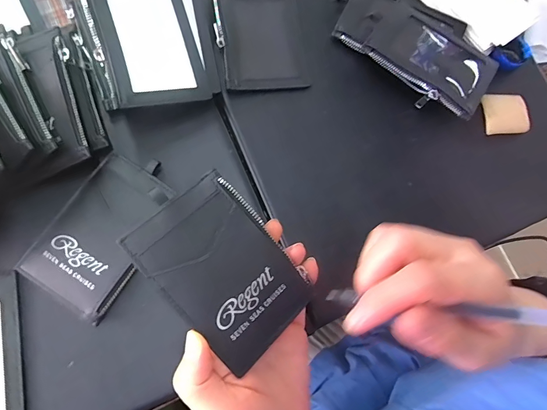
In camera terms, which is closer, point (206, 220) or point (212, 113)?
point (206, 220)

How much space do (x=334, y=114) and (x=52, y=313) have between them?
0.268 m

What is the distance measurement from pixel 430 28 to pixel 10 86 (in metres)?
0.342

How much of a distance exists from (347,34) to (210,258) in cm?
23.4

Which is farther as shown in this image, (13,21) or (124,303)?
(13,21)

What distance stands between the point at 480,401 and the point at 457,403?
0.047 feet

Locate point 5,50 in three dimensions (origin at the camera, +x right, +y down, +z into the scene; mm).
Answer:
(-194, -112, 256)

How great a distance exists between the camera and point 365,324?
0.175 m

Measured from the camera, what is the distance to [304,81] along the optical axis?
1.023 ft

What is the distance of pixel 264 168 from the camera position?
293 millimetres

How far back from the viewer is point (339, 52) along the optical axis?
0.318m

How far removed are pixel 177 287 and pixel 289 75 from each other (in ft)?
0.678

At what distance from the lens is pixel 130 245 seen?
0.670 feet

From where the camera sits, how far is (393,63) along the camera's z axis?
29.5cm

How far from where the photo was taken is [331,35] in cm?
31.8

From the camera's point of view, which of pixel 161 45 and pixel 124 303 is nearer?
pixel 124 303

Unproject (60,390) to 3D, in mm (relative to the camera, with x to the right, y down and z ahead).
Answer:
(-146, 128, 242)

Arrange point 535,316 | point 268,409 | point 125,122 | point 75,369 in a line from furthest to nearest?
point 125,122 → point 75,369 → point 268,409 → point 535,316

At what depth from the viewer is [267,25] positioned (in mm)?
315

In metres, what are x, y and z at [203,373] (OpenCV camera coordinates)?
(-0.039, 0.095, 0.197)

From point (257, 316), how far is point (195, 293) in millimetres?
41

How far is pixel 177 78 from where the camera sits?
0.919 feet

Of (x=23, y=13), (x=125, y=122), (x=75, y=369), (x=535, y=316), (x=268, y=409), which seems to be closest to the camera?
(x=535, y=316)
